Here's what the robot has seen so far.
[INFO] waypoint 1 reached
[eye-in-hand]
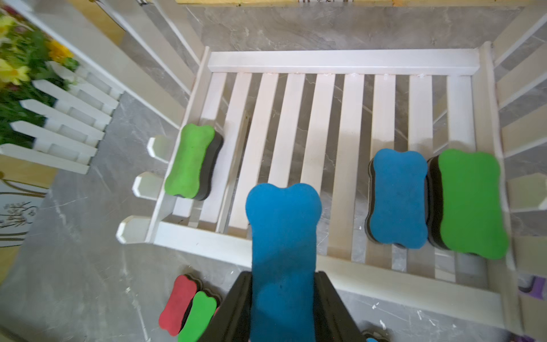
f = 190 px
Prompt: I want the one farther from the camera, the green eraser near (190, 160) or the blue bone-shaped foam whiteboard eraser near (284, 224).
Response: the green eraser

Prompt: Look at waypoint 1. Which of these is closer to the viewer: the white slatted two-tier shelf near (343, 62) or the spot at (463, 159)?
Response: the spot at (463, 159)

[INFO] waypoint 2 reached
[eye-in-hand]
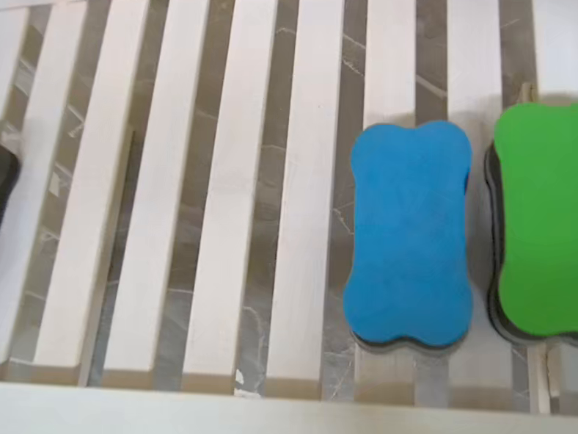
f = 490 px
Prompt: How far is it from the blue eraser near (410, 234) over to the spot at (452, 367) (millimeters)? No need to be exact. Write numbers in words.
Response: forty-three millimetres

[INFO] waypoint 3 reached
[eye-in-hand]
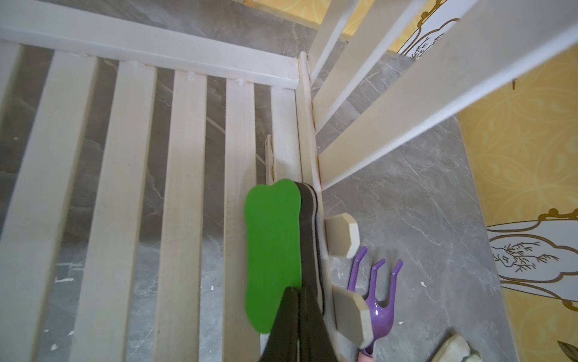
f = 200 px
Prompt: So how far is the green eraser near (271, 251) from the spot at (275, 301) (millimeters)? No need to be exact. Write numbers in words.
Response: twenty-two millimetres

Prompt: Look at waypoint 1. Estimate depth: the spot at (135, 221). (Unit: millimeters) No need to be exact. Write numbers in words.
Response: one hundred sixty-nine millimetres

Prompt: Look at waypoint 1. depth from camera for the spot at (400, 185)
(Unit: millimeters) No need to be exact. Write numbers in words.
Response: one hundred forty-nine millimetres

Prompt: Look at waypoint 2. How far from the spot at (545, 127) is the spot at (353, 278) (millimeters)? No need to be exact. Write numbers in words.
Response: seventy-six millimetres

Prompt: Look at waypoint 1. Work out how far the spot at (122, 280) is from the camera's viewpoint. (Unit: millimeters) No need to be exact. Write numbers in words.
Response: three hundred twenty-three millimetres

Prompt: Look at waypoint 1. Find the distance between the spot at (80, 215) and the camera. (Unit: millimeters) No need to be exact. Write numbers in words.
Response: three hundred seventy millimetres

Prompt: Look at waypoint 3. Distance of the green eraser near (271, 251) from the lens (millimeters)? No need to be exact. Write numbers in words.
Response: one hundred three millimetres

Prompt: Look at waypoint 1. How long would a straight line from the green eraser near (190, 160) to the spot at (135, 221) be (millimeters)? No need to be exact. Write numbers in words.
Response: sixty-seven millimetres

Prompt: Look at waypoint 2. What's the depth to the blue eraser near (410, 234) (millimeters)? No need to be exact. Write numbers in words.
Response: one hundred fifty-seven millimetres

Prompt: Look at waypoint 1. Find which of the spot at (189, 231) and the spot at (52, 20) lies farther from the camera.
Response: the spot at (189, 231)

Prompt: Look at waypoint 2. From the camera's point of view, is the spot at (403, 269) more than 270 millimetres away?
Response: no

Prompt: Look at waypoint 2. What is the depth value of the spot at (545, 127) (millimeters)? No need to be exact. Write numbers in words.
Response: one hundred sixty millimetres

